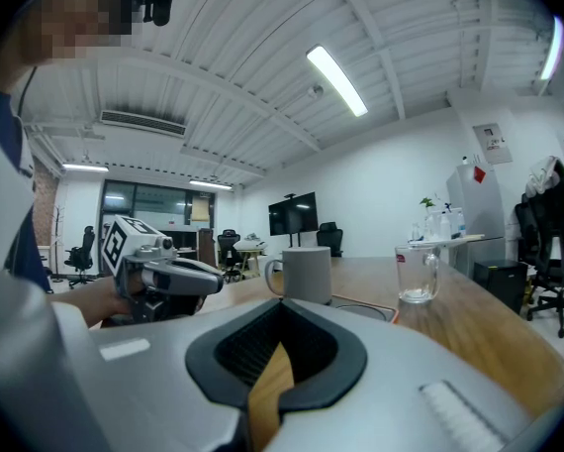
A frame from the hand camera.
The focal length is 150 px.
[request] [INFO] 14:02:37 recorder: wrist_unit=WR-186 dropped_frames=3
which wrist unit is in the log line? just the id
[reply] WR-186
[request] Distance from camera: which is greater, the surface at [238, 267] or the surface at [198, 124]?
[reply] the surface at [238, 267]
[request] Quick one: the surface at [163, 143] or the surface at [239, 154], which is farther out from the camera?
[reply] the surface at [239, 154]
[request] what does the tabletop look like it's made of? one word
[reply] wood
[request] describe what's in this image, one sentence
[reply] A wide-angle gripper view of a tabletop with a grey mug and a clear mug, a second gripper with a black and white marker held at the left, and an office with chairs and a screen behind.
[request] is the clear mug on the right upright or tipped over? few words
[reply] standing upright
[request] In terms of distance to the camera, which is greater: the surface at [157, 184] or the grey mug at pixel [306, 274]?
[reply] the surface at [157, 184]
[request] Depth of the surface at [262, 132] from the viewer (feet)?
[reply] 8.6 ft
